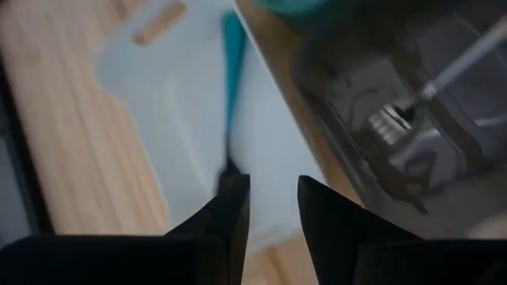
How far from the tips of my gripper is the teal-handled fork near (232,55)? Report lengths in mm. 169
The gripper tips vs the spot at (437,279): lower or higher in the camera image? higher
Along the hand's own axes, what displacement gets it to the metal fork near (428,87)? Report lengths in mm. right: 116, then up: 32, then forward: 91
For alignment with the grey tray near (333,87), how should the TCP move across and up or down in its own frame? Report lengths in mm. right: 53, then up: 28
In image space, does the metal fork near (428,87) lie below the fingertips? no
